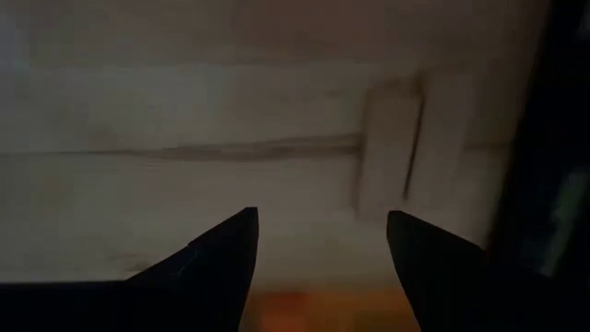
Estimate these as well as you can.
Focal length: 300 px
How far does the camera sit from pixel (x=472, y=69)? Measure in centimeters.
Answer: 15.9 centimeters
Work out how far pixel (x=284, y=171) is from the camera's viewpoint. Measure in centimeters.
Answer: 18.5 centimeters
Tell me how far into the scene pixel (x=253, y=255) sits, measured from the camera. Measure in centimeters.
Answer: 9.9 centimeters
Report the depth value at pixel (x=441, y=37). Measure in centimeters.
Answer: 15.4 centimeters
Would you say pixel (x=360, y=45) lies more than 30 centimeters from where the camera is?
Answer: nope
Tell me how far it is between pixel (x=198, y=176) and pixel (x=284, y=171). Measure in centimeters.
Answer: 5.4 centimeters
